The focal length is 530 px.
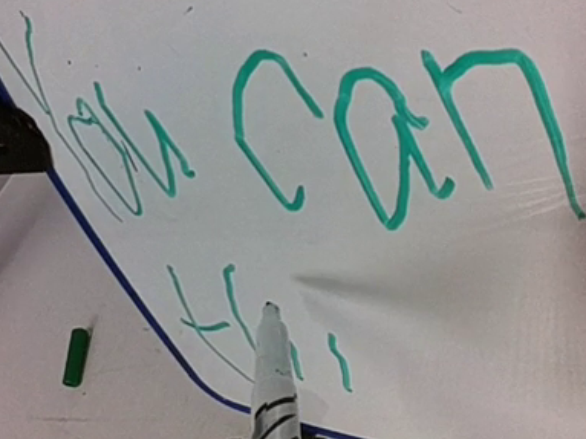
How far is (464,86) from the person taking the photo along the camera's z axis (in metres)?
0.089

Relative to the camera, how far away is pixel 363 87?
9.9 cm

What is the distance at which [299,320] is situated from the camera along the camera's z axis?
0.164 meters

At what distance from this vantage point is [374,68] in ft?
0.312

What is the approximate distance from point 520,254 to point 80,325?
1.126 feet

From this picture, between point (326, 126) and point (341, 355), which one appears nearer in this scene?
point (326, 126)

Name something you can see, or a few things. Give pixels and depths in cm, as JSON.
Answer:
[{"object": "marker", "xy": [273, 403], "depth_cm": 10.7}]

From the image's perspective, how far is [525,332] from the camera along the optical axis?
12.2 cm

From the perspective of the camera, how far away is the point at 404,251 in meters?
0.123

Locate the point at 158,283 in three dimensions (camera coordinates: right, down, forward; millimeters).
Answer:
(-51, 25, 196)

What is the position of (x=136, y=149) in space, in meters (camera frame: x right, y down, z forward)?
(-0.045, -0.020, 0.146)

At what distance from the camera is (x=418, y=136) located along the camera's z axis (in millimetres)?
101

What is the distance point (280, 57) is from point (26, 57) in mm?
91

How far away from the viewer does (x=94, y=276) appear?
1.291ft

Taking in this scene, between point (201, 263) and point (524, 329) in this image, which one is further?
point (201, 263)

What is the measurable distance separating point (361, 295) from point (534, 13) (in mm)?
89

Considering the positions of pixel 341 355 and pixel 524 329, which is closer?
pixel 524 329

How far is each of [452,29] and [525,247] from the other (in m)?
0.050
